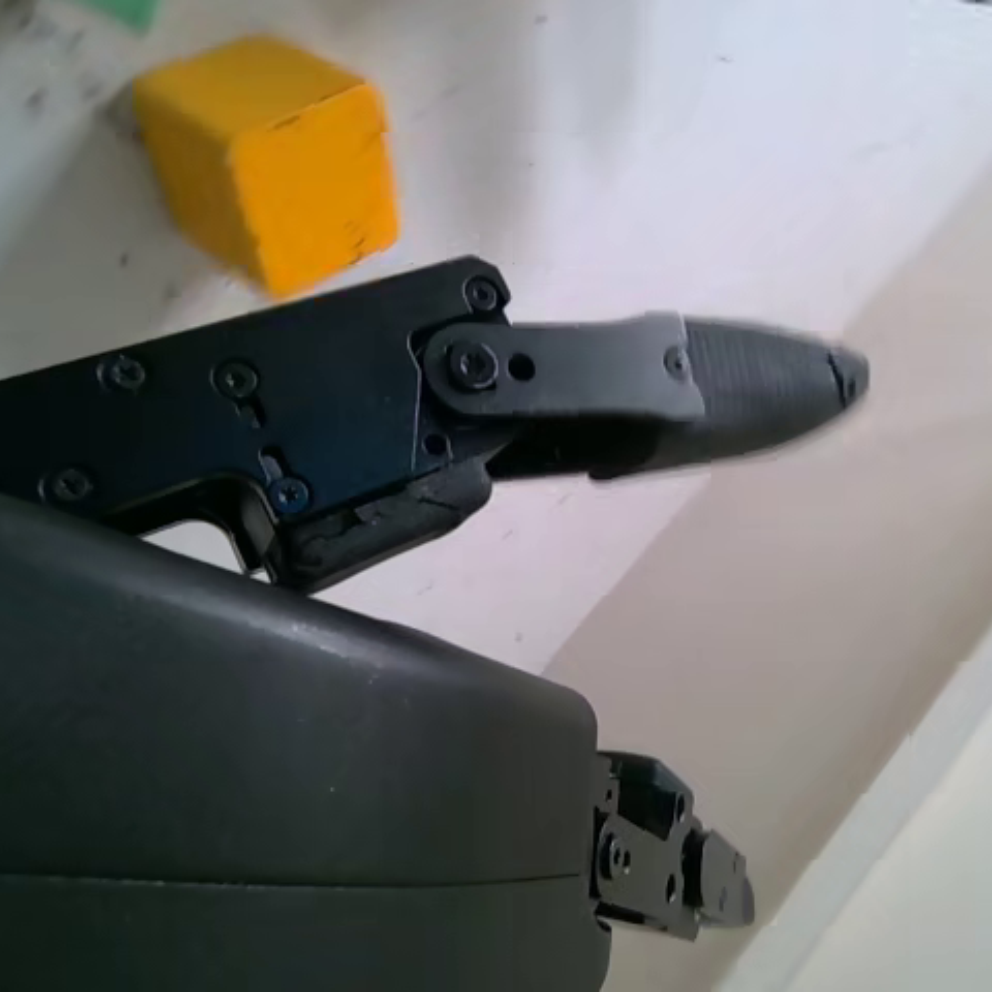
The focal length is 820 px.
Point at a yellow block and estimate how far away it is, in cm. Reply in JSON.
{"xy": [261, 133], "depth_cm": 19.6}
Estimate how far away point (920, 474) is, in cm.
74.0
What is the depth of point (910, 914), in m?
0.626
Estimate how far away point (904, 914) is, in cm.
62.8
